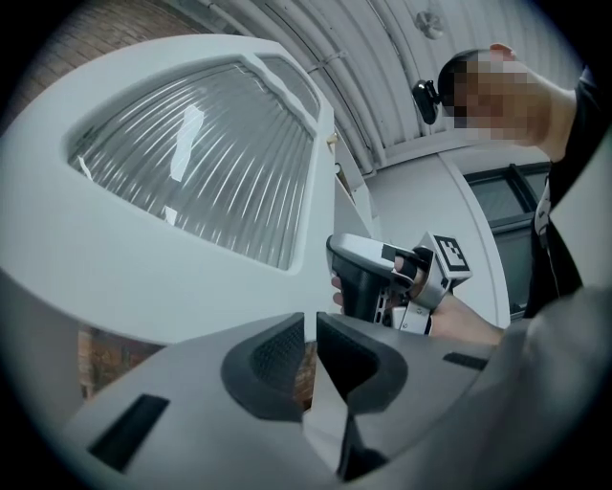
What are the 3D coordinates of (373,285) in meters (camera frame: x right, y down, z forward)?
(0.083, 0.054, 0.170)

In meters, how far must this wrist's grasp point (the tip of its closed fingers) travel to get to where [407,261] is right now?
0.116

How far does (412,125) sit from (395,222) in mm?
1136

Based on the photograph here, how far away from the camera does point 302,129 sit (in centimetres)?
20.7

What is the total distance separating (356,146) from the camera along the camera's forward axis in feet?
3.493

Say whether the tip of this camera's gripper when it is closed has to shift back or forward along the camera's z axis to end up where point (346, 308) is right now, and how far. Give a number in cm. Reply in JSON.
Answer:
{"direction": "forward", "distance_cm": 6.6}

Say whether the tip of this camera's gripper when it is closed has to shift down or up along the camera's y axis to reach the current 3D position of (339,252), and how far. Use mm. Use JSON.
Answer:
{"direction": "up", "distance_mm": 43}

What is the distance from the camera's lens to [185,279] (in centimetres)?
7.5

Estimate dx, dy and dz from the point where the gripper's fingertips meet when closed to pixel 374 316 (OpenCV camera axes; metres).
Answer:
(0.077, 0.040, 0.053)

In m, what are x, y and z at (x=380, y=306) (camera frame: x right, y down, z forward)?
(0.096, 0.084, 0.170)

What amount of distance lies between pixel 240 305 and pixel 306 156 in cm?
20.6

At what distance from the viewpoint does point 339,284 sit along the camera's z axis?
187mm

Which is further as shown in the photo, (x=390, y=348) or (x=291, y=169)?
(x=291, y=169)

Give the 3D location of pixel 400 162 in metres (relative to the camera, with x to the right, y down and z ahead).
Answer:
(0.997, -0.875, 1.283)

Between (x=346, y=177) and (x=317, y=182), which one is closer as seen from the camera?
(x=317, y=182)

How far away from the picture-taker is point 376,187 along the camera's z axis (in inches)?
54.23

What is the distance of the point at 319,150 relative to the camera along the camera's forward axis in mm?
211

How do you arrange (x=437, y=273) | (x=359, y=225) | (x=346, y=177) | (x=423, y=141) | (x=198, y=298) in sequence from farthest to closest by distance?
(x=423, y=141) > (x=346, y=177) > (x=359, y=225) > (x=437, y=273) > (x=198, y=298)

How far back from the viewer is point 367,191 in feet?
2.312

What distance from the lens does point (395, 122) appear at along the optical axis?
1.103 m

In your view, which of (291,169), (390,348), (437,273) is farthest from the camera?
(291,169)

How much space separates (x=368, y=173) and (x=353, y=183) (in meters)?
0.838

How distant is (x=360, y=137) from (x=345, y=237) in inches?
51.92

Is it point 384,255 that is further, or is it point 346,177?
point 346,177

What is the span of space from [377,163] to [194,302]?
1.650m

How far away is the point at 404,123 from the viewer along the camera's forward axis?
3.557 feet

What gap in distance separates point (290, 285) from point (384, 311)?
0.419 feet
